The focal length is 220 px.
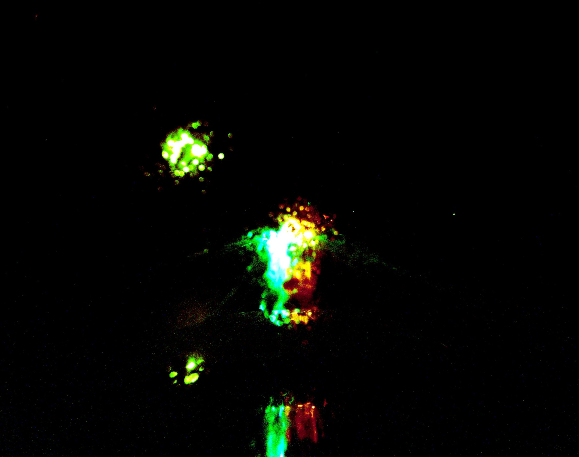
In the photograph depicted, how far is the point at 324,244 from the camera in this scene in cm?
1702

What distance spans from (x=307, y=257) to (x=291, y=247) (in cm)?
268

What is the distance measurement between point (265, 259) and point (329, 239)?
11428mm

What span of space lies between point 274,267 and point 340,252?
17.0 feet

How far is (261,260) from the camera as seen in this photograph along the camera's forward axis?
9.87 metres

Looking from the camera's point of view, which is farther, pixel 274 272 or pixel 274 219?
pixel 274 219

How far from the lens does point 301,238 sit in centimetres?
1339

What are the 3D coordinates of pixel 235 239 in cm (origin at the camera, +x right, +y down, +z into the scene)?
(-631, 135, 2350)

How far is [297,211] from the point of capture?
73658 mm

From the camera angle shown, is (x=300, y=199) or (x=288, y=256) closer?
(x=288, y=256)

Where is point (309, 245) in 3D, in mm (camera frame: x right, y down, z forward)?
(946, 1105, 13328)

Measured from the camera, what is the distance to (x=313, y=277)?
6.55 metres

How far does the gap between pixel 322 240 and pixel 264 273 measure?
14446 mm

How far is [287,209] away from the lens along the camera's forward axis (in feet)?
244

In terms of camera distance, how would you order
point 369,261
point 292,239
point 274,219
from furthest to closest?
point 274,219 → point 292,239 → point 369,261

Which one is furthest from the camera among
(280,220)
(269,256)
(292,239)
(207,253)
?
(280,220)

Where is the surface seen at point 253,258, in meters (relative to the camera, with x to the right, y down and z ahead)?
(-1.95, 1.53, 10.57)

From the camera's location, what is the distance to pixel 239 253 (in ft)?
43.2

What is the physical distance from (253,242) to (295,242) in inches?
439

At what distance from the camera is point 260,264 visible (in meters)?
9.13

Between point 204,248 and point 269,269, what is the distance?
996 cm

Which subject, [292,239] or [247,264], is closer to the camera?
[247,264]

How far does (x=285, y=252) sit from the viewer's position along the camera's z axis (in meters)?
13.1
